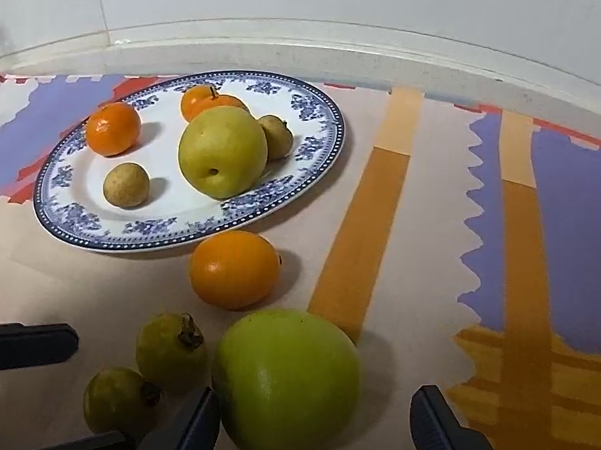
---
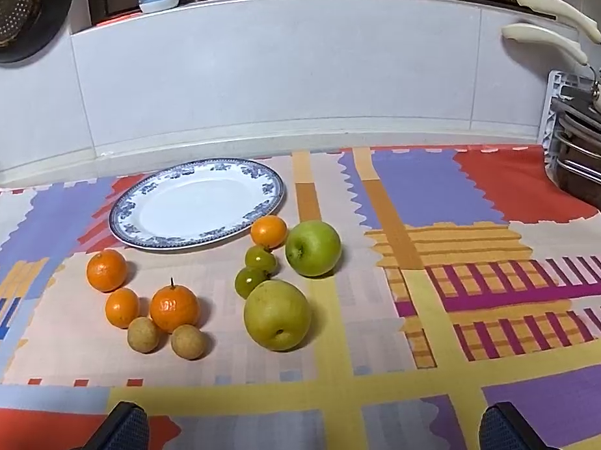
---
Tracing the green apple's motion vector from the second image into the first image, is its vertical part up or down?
up
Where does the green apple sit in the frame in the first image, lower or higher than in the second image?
higher
